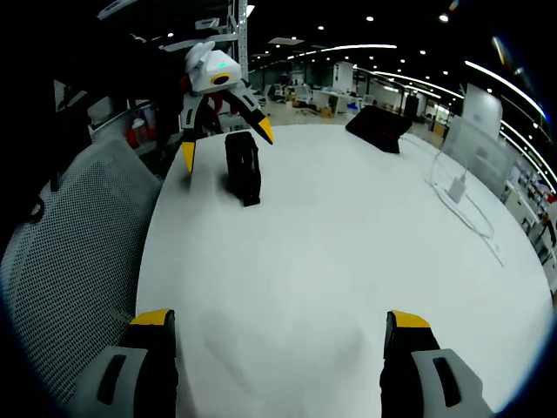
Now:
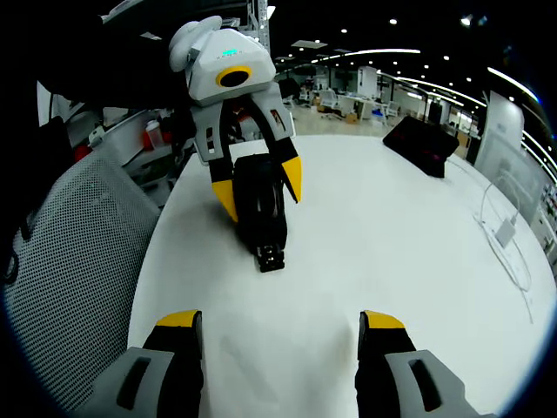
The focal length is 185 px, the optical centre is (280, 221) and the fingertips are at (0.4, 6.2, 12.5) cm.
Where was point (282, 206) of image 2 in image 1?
[257, 163]
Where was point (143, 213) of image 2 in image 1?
[148, 185]
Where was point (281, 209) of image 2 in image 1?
[257, 165]
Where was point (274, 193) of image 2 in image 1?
[252, 154]
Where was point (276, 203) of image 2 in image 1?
[253, 160]
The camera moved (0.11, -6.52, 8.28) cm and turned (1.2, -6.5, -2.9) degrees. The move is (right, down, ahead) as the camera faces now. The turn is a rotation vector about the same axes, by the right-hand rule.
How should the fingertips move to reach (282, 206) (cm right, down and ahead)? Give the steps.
Same point in image 1: (257, 163)
Lens distortion: too large to triangulate
Estimated depth ≈ 17.2 cm
Right of the camera = (x - centre x) * depth / focal length = (282 - 280) * 17.2 / 185 = 0.2 cm
Down from the camera = (y - centre y) * depth / focal length = (206 - 221) * 17.2 / 185 = -1.4 cm
From the fingertips = (right, down, depth) - fingertips = (0.2, -1.4, 17.2) - (0.4, 6.2, 12.5) = (-0.2, -7.6, 4.7) cm
If I closed now, would that point be between the fingertips? no
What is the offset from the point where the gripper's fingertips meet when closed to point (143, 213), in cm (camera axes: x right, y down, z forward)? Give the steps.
Same point in image 1: (148, 185)
Lens distortion: large, but it mostly cancels out here
Without the rotation = (148, 185) rotated by (-1.2, 6.5, 2.9) degrees = (180, 186)
Parallax in x = 180 - 143 = 37 px
Pixels from centre = 180 - 280 = -100 px
Depth = (focal length * move right - pixels from centre * move ahead) / parallax = (185 * 0.11 - (-100) * 8.28) / 37 = (20.35 - (-828)) / 37 = 848.35 / 37 = 22.9 cm
Right of the camera ≈ -21.3 cm
Down from the camera ≈ -1.2 cm
From the fingertips = (right, down, depth) - fingertips = (-21.3, -1.2, 22.9) - (0.4, 6.2, 12.5) = (-21.7, -7.4, 10.4) cm
If I closed now, would that point be between the fingertips? no
